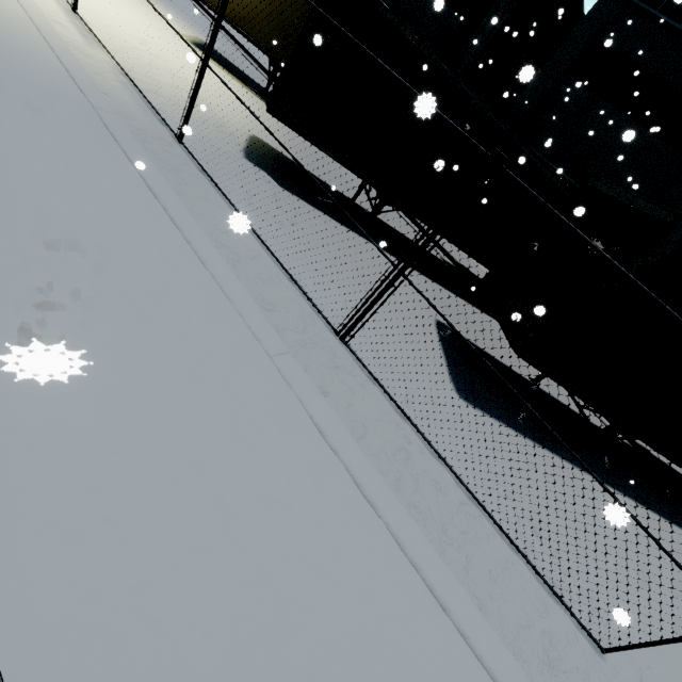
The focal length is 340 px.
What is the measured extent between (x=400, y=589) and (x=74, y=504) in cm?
259

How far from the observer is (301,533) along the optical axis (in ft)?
9.09

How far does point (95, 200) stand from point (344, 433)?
12.7ft

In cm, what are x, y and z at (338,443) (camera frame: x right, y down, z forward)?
(-3, 108, 359)

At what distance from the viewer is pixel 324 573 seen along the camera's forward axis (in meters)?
2.67

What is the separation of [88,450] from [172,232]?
2961mm

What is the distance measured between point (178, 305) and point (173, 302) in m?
0.06

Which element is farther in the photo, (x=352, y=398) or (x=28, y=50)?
(x=28, y=50)

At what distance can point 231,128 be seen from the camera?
363 inches

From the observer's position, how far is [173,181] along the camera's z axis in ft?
17.9

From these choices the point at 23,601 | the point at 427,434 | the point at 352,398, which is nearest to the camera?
the point at 23,601

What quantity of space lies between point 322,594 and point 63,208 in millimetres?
4404

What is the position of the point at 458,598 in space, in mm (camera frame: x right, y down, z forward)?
(1103, 2410, 3193)

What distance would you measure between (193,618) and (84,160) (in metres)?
5.08

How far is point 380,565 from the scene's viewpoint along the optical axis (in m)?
2.99

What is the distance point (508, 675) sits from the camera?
298 cm

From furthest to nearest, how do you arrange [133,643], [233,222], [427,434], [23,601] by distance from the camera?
1. [427,434]
2. [233,222]
3. [133,643]
4. [23,601]

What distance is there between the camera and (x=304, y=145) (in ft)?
41.8

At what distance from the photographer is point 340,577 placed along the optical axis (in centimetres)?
272

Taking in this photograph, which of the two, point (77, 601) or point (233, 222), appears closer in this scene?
point (77, 601)

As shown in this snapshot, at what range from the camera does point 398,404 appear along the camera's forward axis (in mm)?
4949

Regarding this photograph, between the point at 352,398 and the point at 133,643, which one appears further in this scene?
the point at 352,398

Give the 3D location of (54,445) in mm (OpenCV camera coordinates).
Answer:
(-1862, 683, 2219)
